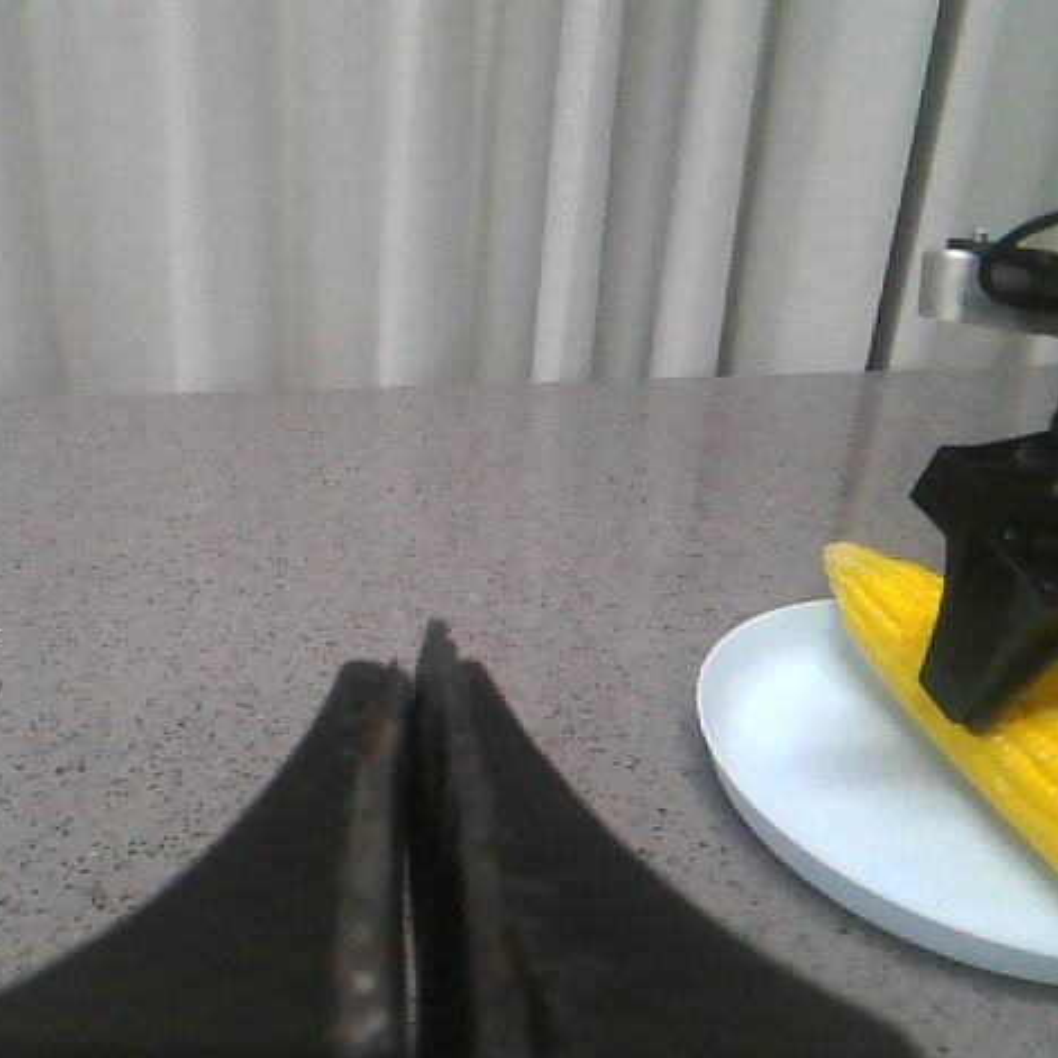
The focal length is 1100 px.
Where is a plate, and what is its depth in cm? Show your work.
Position in the image: (832, 776)
Opposite edges: (722, 638), (1034, 980)
Apparent size = sqrt((1034 - 722)**2 + (980 - 638)**2) = 463 px
Physical size ~ 14.7 cm
Distance from the camera = focal length * physical size / apparent size = 1100 * 14.7 / 463 = 34.9 cm
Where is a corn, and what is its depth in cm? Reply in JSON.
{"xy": [1052, 764], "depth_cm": 32.6}
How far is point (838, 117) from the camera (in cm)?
72.5
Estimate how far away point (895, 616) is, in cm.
39.5
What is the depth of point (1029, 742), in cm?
33.5
